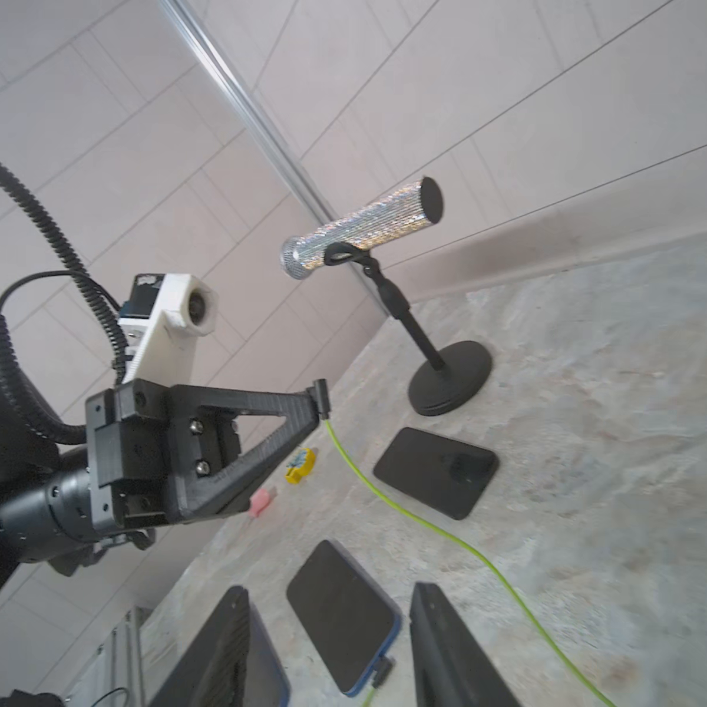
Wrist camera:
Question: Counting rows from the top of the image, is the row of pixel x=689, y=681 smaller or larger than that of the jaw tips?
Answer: Larger.

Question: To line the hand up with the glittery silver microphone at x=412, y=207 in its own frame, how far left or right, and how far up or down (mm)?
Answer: Right by 69 mm; up by 55 mm.

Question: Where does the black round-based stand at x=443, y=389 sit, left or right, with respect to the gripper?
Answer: Right.

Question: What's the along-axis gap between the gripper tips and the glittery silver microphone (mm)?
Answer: 309 mm.

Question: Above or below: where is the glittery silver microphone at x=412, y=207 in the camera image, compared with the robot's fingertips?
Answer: Above.

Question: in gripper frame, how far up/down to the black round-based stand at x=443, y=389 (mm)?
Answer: Down by 145 mm.

